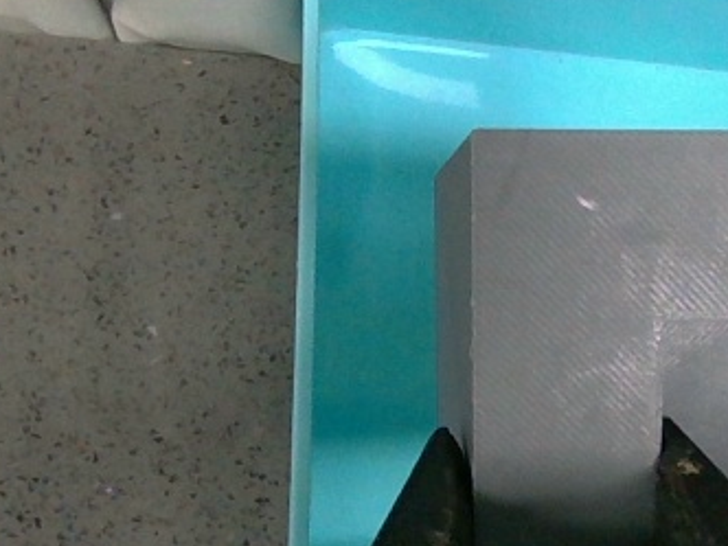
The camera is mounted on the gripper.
(1) Give the depth of pixel (82, 77) relative to the camera. [m] Digits only.
Solution: 0.315
(2) Could you estimate how far pixel (9, 53) is from the camera, in m? Digits only.
Solution: 0.314
(3) Estimate the real-world distance between pixel (507, 27) and pixel (82, 77). [m] Digits only.
Solution: 0.153
(4) Which one's further back, pixel (413, 505) or pixel (507, 27)?
Solution: pixel (507, 27)
(5) How far away from the viewer does pixel (194, 415) sit, in m? Digits only.
Solution: 0.284
(6) How far off is pixel (687, 176) from whoever took this picture, in m? Digits only.
Solution: 0.089
